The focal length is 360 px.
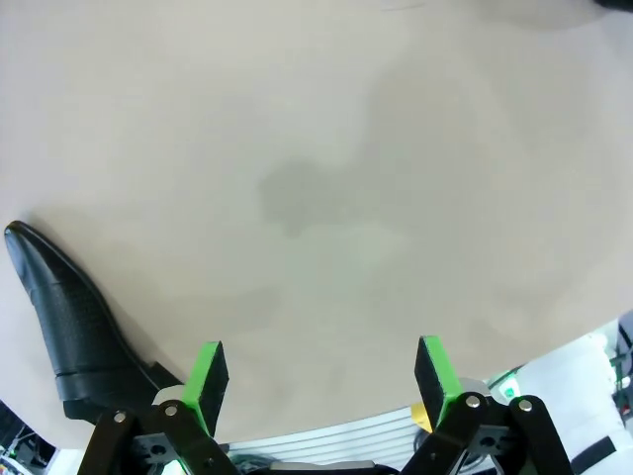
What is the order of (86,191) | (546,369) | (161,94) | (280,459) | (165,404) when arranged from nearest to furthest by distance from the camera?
(165,404), (161,94), (86,191), (546,369), (280,459)

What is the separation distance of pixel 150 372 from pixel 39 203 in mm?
192

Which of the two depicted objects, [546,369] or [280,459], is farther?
[280,459]

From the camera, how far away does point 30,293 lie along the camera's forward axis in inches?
9.92

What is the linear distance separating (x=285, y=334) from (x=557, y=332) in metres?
0.24

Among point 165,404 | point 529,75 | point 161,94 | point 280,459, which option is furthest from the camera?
point 280,459

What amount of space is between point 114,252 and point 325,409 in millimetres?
245

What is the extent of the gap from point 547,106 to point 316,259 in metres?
0.18

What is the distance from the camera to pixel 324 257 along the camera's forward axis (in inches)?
9.63

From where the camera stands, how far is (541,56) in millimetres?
162

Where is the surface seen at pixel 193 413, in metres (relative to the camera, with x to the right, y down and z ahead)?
(-0.036, 0.049, 0.093)

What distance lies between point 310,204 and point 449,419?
0.16m

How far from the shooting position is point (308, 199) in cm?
22.5

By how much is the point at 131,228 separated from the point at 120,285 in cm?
6.5

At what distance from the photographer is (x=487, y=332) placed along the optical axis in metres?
0.27

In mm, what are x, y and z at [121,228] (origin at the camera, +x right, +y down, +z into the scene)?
(-152, -13, 251)

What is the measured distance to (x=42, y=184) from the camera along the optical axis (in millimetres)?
238

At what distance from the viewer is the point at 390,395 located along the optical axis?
0.31 meters

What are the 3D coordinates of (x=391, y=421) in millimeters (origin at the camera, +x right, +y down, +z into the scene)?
(127, 303, 557)

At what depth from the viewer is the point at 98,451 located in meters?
0.07

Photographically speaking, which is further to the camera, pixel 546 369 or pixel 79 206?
pixel 546 369

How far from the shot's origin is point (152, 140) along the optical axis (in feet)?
0.70

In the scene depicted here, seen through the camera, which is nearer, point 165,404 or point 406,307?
point 165,404
